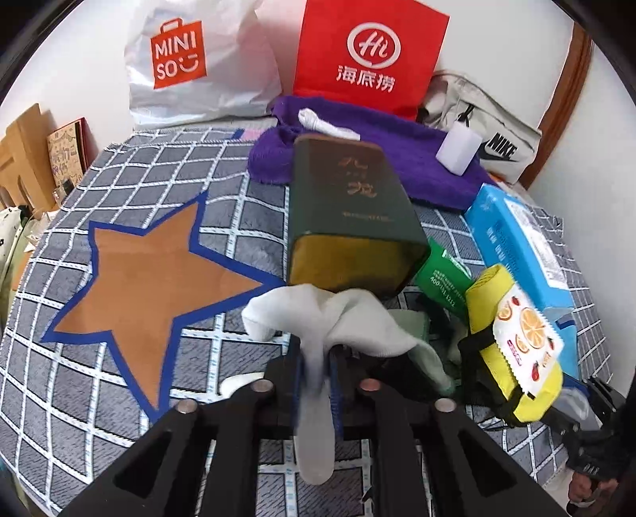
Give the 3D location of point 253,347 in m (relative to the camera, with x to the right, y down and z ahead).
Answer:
(-0.036, 0.042, 0.138)

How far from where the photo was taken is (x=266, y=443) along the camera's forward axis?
10.7 centimetres

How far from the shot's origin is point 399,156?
1.010 ft

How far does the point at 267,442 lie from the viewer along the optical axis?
10.8cm

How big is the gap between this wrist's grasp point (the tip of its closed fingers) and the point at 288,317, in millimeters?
25

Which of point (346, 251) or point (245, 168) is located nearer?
point (346, 251)

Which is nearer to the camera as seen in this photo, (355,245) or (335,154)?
(355,245)

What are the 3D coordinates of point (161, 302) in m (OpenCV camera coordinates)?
(-0.102, 0.017, 0.140)

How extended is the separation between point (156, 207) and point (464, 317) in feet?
0.883

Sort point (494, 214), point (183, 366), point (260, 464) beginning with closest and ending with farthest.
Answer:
1. point (260, 464)
2. point (183, 366)
3. point (494, 214)

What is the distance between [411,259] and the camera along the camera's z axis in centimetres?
13.5

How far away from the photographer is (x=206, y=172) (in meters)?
0.223

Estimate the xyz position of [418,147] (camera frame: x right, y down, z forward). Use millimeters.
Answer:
(178, -220, 349)

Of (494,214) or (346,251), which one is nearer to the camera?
(346,251)

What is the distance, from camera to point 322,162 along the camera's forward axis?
153 mm

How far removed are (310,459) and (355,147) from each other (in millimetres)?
210

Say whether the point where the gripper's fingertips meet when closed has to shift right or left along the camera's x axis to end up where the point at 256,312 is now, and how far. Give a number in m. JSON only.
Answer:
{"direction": "left", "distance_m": 0.030}

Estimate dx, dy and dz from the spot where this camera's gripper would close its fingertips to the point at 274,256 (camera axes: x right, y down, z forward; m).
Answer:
(-0.028, -0.049, 0.044)

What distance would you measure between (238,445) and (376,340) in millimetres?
81

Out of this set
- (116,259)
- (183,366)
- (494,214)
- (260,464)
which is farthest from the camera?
(494,214)

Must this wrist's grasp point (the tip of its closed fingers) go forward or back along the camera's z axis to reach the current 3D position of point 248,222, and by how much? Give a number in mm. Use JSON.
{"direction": "forward", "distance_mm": 55}

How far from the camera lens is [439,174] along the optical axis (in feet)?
1.008

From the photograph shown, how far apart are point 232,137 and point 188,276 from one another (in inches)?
8.61

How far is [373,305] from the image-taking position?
0.130m

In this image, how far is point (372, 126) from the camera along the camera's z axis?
0.344 meters

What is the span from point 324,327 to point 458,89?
497 millimetres

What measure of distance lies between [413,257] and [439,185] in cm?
14.9
